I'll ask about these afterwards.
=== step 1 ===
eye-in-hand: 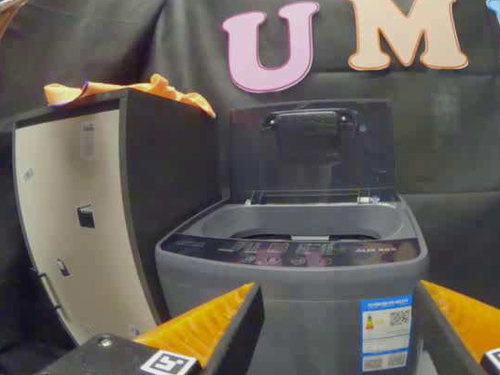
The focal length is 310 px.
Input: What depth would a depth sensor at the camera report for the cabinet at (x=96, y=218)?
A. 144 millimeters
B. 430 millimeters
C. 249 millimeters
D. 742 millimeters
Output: B
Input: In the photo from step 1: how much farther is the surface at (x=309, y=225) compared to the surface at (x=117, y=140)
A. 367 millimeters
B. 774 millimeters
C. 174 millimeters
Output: C
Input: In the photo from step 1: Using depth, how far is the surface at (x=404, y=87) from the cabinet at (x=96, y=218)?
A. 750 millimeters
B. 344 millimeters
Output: A
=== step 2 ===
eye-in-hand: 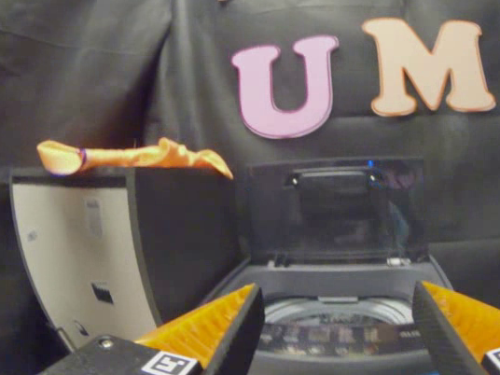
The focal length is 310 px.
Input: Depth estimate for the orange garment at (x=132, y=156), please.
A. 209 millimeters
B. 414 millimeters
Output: B
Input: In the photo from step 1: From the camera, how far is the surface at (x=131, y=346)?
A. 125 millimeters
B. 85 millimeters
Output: B
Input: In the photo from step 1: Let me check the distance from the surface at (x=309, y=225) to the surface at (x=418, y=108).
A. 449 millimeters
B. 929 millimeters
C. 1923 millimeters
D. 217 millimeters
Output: A
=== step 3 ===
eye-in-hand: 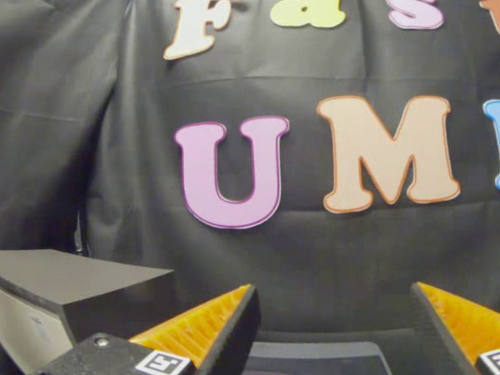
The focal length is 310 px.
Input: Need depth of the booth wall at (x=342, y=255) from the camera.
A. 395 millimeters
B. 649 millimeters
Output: B
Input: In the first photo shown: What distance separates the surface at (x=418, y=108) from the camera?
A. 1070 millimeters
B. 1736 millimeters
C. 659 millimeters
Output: C
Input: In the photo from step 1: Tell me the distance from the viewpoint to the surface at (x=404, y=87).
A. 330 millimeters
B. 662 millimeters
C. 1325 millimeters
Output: B
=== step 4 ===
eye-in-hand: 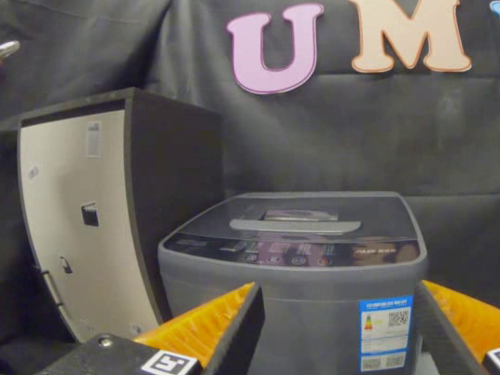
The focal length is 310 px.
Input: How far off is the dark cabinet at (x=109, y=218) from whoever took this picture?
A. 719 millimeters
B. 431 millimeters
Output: B
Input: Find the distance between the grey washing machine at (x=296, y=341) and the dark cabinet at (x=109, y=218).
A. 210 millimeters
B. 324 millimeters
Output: B
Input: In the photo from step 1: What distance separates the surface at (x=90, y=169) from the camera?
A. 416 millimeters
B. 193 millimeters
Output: A
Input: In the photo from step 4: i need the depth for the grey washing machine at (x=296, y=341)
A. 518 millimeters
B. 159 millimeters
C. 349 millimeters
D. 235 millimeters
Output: C
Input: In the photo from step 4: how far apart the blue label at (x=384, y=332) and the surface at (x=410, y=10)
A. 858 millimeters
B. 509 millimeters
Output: A
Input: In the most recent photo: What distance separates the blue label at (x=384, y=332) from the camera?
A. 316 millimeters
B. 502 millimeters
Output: A
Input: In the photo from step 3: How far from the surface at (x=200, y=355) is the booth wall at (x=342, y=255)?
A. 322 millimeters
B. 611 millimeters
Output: B
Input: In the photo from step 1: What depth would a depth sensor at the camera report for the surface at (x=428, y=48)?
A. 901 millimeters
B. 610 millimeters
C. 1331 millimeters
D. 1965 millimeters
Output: B
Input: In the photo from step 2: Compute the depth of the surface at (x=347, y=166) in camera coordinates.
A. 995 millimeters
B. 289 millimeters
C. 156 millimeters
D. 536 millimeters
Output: D
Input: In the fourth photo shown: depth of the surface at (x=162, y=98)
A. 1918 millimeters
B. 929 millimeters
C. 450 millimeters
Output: C
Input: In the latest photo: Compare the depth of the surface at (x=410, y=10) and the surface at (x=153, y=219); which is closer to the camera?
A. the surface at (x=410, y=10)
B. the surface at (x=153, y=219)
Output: B
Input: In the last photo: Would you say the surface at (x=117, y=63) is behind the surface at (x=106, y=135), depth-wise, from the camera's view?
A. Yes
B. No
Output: A
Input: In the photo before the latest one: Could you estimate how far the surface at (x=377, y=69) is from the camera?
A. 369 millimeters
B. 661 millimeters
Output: B
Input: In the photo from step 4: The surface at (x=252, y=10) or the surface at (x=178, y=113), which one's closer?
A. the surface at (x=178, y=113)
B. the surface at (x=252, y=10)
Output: A
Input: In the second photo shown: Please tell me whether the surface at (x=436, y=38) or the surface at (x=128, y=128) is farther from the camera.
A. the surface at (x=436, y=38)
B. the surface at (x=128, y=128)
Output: B
